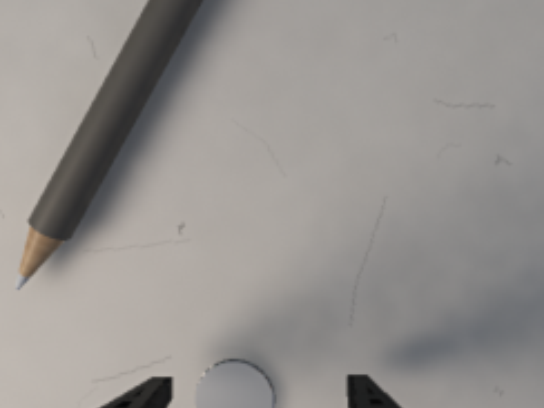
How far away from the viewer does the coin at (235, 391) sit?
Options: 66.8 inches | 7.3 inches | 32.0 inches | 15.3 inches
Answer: 7.3 inches
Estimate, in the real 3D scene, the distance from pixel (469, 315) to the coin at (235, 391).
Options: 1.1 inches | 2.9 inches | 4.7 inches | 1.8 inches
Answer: 2.9 inches
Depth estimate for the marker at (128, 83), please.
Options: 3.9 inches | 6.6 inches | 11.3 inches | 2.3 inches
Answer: 6.6 inches
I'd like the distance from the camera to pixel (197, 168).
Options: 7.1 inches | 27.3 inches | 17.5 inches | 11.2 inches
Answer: 7.1 inches
